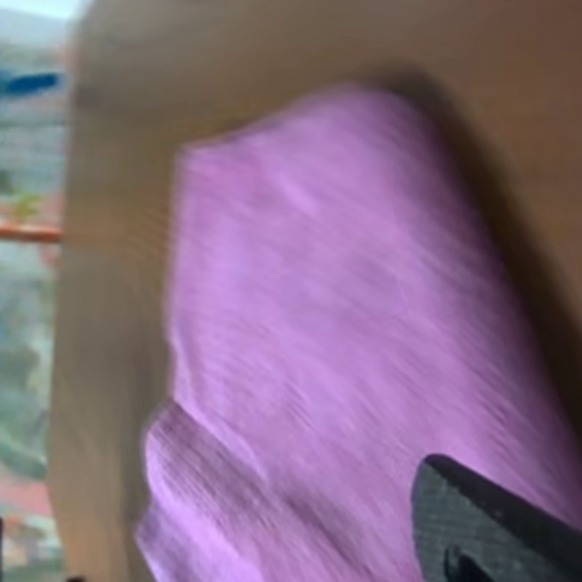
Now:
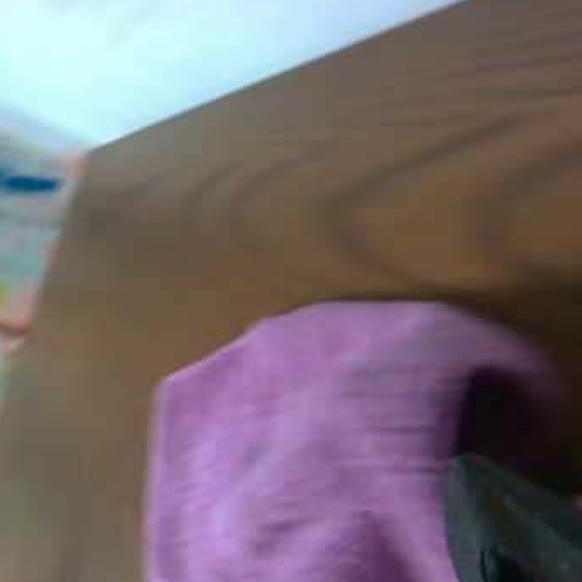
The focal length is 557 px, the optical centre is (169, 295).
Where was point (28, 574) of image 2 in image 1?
[110, 409]
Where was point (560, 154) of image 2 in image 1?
out of view
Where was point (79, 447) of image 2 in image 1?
[128, 272]
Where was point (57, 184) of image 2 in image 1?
[56, 77]
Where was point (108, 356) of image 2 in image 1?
[134, 174]
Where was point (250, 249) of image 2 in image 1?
out of view
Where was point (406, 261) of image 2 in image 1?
out of view
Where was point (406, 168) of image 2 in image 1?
out of view
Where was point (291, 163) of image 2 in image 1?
out of view
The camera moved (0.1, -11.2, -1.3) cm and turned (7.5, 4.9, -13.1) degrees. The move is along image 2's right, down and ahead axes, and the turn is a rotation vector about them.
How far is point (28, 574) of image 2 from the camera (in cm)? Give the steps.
Match in image 1: (110, 409)
Lens distortion: small
Without the rotation = (110, 409) rotated by (-7.5, -4.9, 13.1) degrees = (24, 466)
Disparity in y = 466 − 574 = -108 px
Pixels from centre = 466 − 295 = 171 px
Depth = (focal length × move down − pixels from centre × move ahead) / disparity = (557 × (-11.2) − 171 × (-1.3)) / (-108) = (-6238.4 − (-222.3)) / (-108) = -6016.1 / (-108) = 55.7 cm
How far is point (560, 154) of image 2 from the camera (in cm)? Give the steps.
Match in image 1: out of view, so can't triangulate
Estimated depth ≈ 18.9 cm
